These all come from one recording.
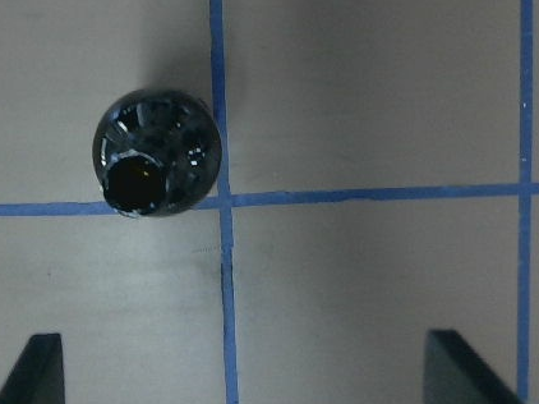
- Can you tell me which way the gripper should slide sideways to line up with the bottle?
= left
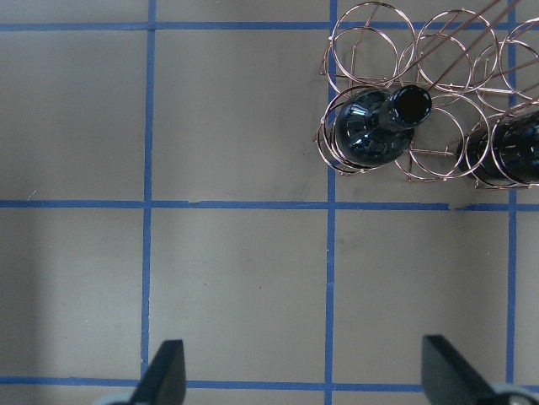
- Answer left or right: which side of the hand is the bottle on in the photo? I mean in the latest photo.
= right
